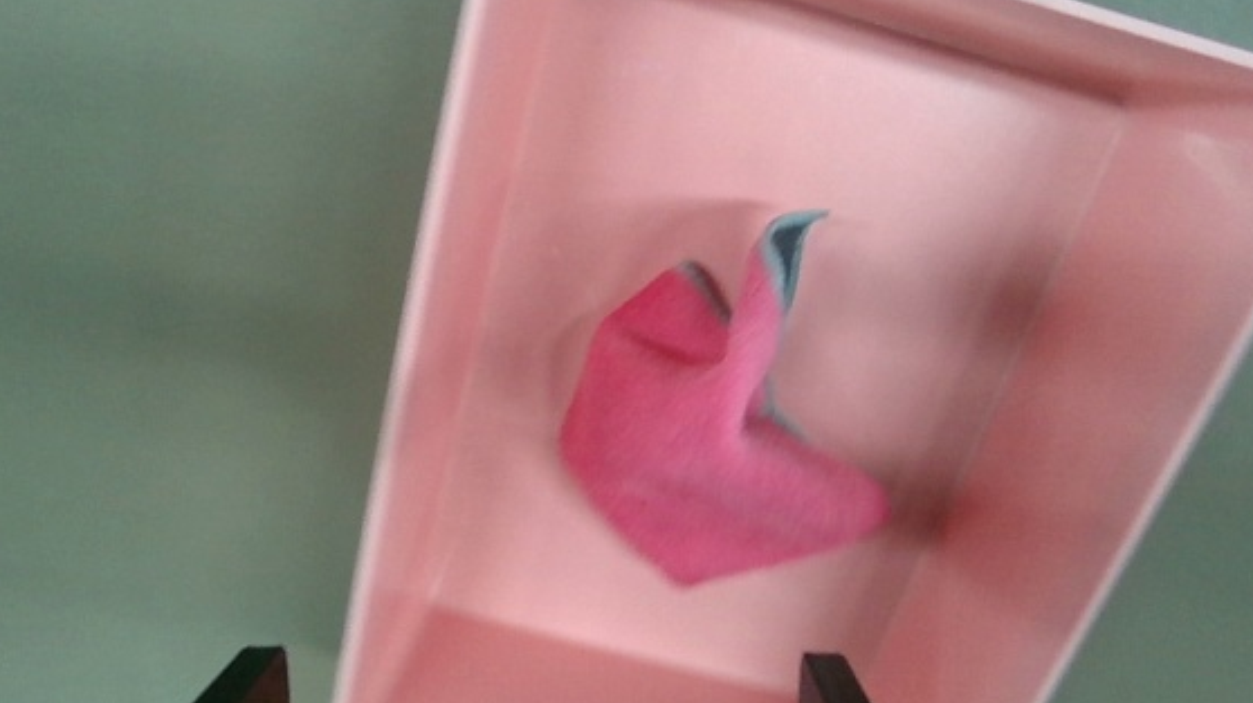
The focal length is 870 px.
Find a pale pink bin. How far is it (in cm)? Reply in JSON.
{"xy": [1069, 189], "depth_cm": 33.5}
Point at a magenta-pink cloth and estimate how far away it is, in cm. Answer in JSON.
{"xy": [677, 443], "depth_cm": 29.7}
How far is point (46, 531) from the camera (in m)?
0.41
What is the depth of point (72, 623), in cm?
43.1
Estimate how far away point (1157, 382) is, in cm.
27.7
